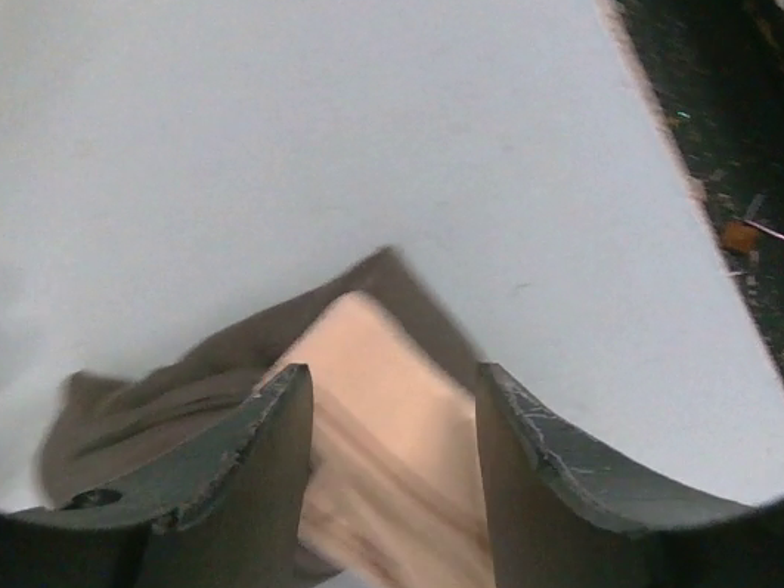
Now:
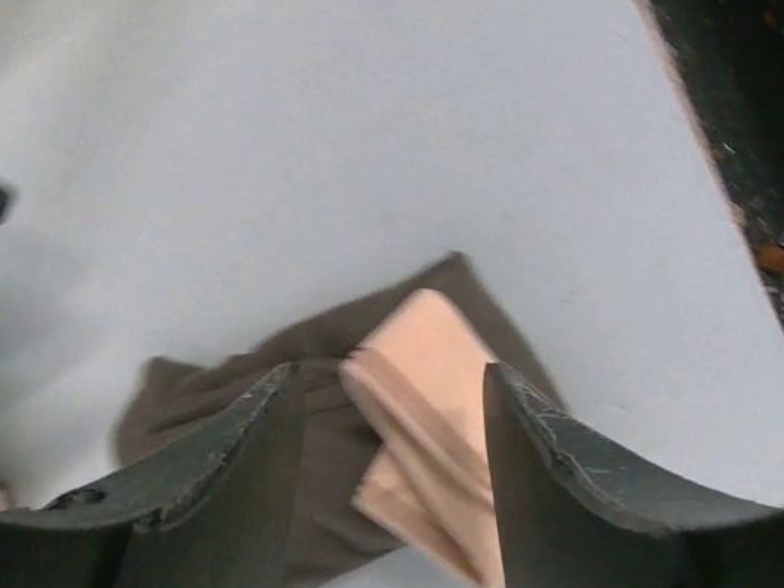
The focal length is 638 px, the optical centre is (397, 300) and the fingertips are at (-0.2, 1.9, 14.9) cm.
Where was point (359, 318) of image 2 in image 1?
[286, 324]
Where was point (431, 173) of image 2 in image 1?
[359, 159]
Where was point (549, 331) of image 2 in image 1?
[495, 328]
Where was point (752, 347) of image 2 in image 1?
[718, 336]
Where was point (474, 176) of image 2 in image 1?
[405, 160]
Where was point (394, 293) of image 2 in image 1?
[323, 294]
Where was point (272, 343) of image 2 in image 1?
[199, 353]
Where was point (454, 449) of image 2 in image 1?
[389, 467]
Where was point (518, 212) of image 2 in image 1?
[456, 197]
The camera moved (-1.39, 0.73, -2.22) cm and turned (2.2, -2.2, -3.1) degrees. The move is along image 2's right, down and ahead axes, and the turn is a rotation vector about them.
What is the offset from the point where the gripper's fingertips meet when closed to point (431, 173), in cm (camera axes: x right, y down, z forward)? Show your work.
Match in image 1: (359, 159)
Lens distortion: small
With the camera's turn undone = (359, 159) rotated by (-2.2, 2.2, 3.1) degrees = (391, 183)
Shift in x = 391 - 431 = -40 px
Pixels from centre = 391 - 397 = -6 px
Depth = (focal length * move right - pixels from centre * move ahead) / shift = (638 * (-1.39) - (-6) * (-2.22)) / (-40) = (-886.82 - 13.32) / (-40) = -900.14 / (-40) = 22.5 cm
Right of the camera = (x - centre x) * depth / focal length = (431 - 397) * 22.5 / 638 = 1.2 cm
Down from the camera = (y - centre y) * depth / focal length = (173 - 300) * 22.5 / 638 = -4.5 cm
Offset = (right, down, depth) - fingertips = (1.2, -4.5, 22.5) - (-0.2, 1.9, 14.9) = (1.4, -6.4, 7.6) cm
Between the fingers? no
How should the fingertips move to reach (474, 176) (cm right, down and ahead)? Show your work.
Match in image 1: (405, 160)
Lens distortion: small
With the camera's turn undone = (405, 160) rotated by (-2.2, 2.2, 3.1) degrees = (436, 187)
Shift in x = 436 - 474 = -38 px
Pixels from centre = 436 - 397 = 39 px
Depth = (focal length * move right - pixels from centre * move ahead) / shift = (638 * (-1.39) - 39 * (-2.22)) / (-38) = (-886.82 - (-86.58)) / (-38) = -800.24 / (-38) = 21.1 cm
Right of the camera = (x - centre x) * depth / focal length = (474 - 397) * 21.1 / 638 = 2.5 cm
Down from the camera = (y - centre y) * depth / focal length = (176 - 300) * 21.1 / 638 = -4.1 cm
Offset = (right, down, depth) - fingertips = (2.5, -4.1, 21.1) - (-0.2, 1.9, 14.9) = (2.7, -6.0, 6.2) cm
Between the fingers? no
